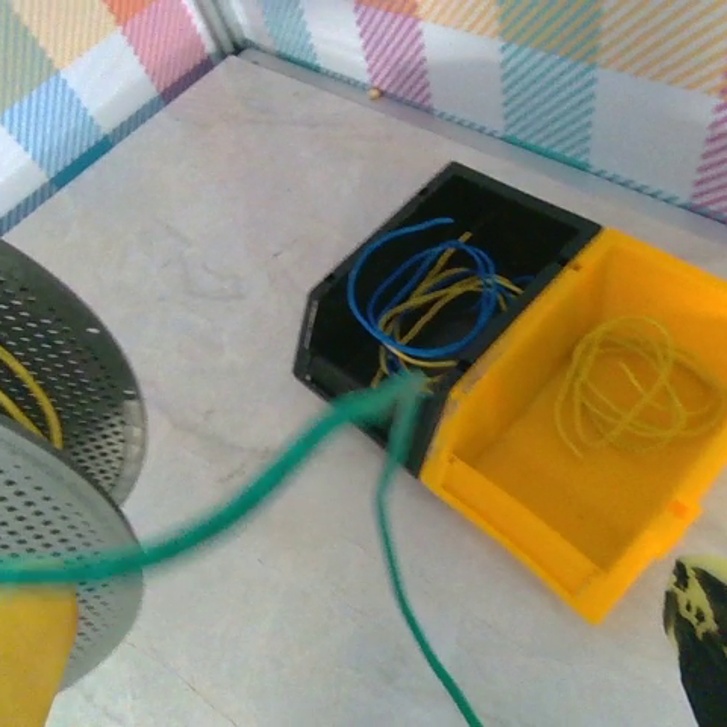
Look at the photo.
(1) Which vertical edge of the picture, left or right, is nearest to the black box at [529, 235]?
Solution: Right
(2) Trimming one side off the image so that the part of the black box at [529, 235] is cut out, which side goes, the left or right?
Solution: Right
